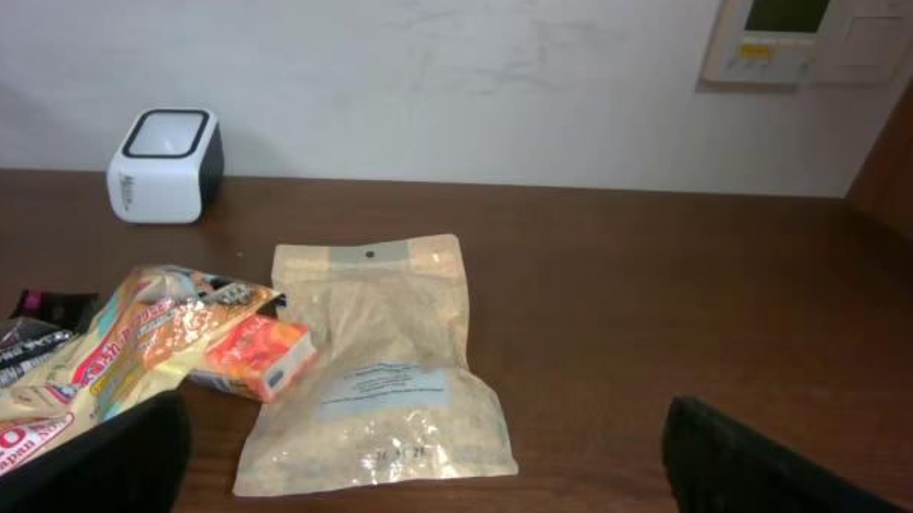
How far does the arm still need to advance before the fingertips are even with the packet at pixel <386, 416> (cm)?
12.8
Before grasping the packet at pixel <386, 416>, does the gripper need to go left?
Yes
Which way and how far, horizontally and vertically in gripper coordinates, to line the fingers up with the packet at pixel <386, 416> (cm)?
left 2.1; down 12.6
